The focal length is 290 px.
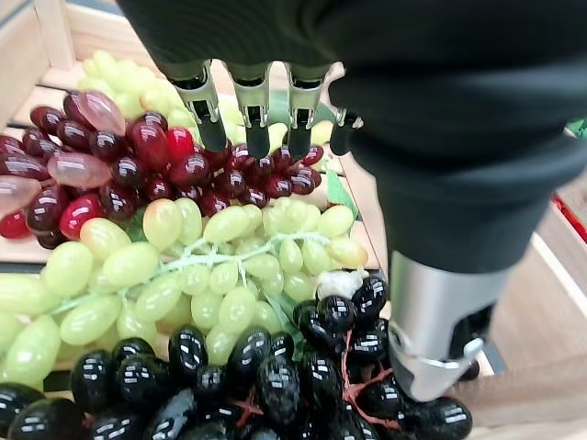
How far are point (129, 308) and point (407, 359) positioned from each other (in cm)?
14.3

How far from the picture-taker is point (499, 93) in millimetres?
44

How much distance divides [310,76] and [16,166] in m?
0.193

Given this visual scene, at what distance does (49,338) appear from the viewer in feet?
0.454

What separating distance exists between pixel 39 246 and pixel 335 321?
201mm

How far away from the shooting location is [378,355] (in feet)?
0.506

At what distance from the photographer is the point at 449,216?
5.9 cm

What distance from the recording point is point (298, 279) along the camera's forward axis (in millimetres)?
198

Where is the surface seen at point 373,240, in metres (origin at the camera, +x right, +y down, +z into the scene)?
(0.080, 0.021, 0.286)

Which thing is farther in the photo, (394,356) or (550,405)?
(550,405)

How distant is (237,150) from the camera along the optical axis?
23.3cm

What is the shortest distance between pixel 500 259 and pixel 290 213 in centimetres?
15.1

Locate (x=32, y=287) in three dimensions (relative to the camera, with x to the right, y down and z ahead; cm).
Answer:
(-12.9, 3.4, 14.3)

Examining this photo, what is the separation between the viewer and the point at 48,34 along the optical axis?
298mm

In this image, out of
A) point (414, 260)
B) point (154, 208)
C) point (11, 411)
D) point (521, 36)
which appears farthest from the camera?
point (154, 208)

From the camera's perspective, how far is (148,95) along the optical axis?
0.791 feet

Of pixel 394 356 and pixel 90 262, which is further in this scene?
pixel 90 262
